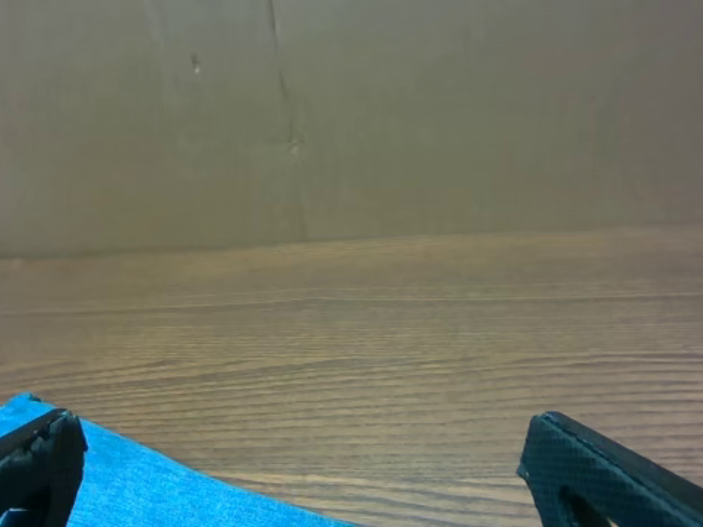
d_depth(pixel <112, 403>, pixel <59, 495>): 29 cm
closer one (pixel <602, 155>, pixel <604, 502>): Pixel <604, 502>
pixel <552, 119> z distance from camera: 55 cm
camera-to-pixel <131, 245> distance: 66 cm
